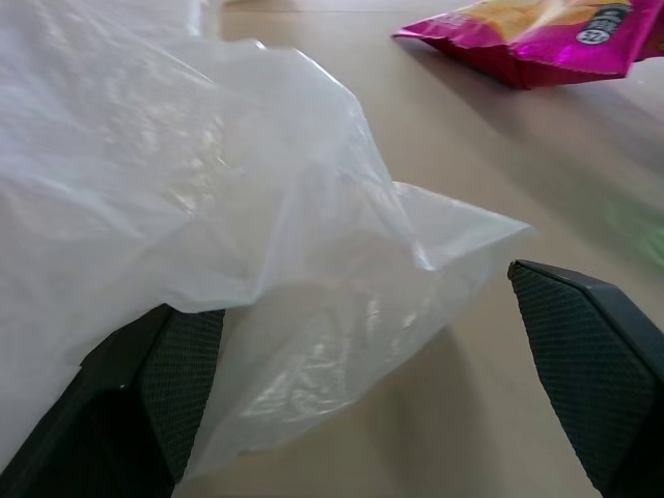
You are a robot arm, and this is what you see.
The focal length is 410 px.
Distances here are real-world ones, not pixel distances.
### What's the straight distance from the spot at pixel (218, 168) over to the spot at pixel (129, 317)? Tell me briefly.
About 4.1 cm.

### Report the depth value at the spot at pixel (249, 424). Tell me briefly.
Somewhere near 8.0 cm.

### Which of the two, the spot at pixel (98, 355) or the spot at pixel (218, 168), is further from the camera? Answer in a sentence.
The more distant is the spot at pixel (218, 168).

### how far behind the spot at pixel (129, 317), depth-wise, is the spot at pixel (552, 43)? Answer in a sentence.
Depth difference is 13.3 cm.

### depth from camera for the spot at pixel (226, 407)
Answer in a sentence.
The depth is 8.4 cm.

